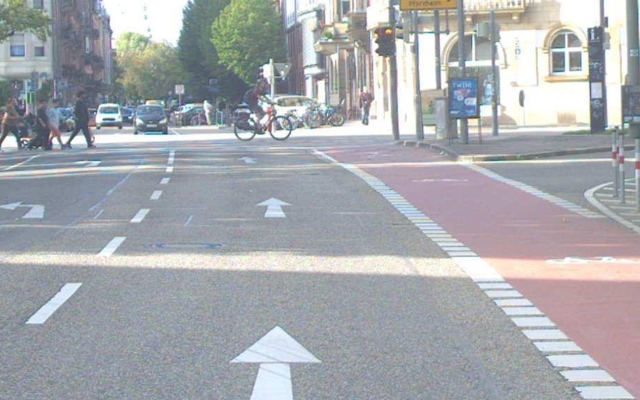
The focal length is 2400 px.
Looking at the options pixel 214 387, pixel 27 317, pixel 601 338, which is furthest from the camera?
pixel 27 317

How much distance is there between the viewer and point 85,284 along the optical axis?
59.9 feet

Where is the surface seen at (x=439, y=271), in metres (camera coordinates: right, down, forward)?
(0.99, 0.59, 19.70)

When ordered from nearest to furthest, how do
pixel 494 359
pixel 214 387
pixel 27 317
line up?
pixel 214 387, pixel 494 359, pixel 27 317

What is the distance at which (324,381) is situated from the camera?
12.4 metres

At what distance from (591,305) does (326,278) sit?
2863 millimetres

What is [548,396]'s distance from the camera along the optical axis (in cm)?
1194

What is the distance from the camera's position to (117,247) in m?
22.6

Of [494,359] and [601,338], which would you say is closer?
[494,359]

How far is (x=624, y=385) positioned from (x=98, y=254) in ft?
32.6

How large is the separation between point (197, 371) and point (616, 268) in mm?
7888

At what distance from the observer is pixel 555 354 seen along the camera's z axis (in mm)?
13718

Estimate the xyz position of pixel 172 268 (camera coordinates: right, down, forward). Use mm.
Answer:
(-1225, 571, 19976)

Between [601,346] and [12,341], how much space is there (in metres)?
3.51

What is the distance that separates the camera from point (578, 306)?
1658cm

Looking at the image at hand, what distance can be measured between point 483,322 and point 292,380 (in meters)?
3.41

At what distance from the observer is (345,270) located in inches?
781

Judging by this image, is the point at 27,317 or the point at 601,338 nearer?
the point at 601,338

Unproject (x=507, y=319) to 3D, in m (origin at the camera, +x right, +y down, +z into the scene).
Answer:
(1.23, 0.78, 15.68)

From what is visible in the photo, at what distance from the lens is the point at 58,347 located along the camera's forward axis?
14.0 metres

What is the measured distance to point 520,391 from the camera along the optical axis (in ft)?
40.2

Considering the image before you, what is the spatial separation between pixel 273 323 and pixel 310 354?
6.02 feet

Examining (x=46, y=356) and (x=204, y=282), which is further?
(x=204, y=282)
